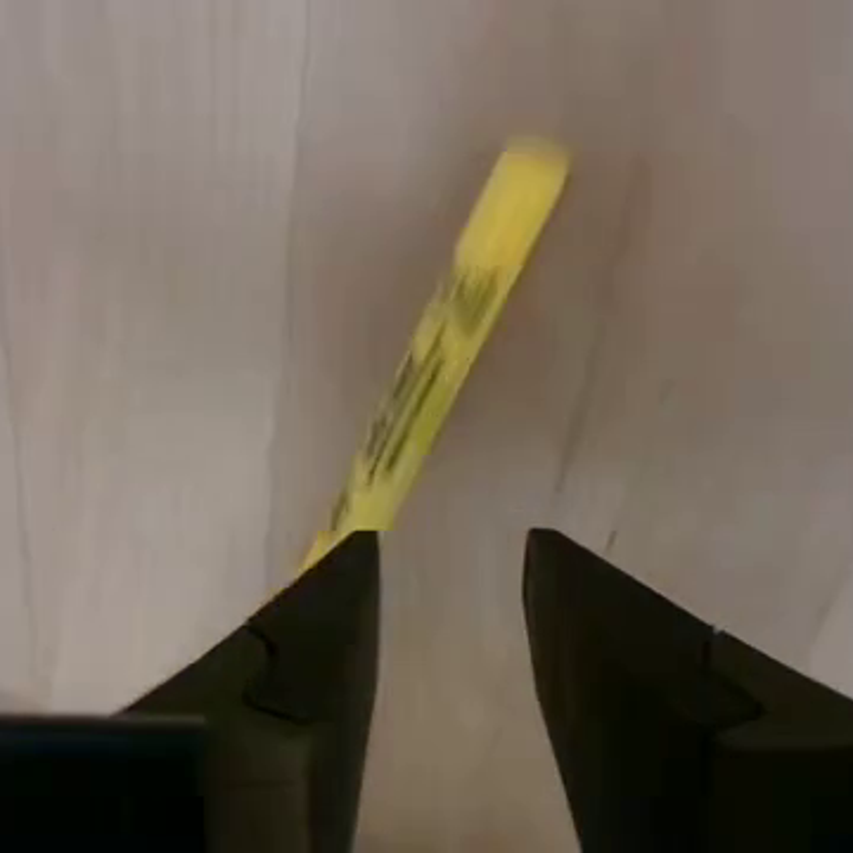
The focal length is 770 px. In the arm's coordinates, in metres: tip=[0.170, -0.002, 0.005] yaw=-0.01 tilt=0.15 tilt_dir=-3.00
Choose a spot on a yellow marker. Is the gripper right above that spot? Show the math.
Yellow marker: at (432, 356)
Where the gripper would land: (441, 501)
Error right in the picture ≈ -0.001 m
Error up in the picture ≈ 0.026 m
Picture right, in the arm's axes = (cos(yaw), sin(yaw)) = (cos(-0.01), sin(-0.01)) = (1.000, -0.010)
Picture up, in the arm's axes = (-sin(yaw), cos(yaw)) = (0.010, 1.000)
Move = error right × picture right + error up × picture up = -0.001 × (1.000, -0.010) + 0.026 × (0.010, 1.000) = (-0.001, 0.026) m
Goal = tip + move = (0.170, -0.002) + (-0.001, 0.026) = (0.169, 0.024) m
Length of the move = √((-0.001)² + 0.026²) = 0.026 m
Lined up (within 0.02 m)? 0.026 ≥ 0.02, so no
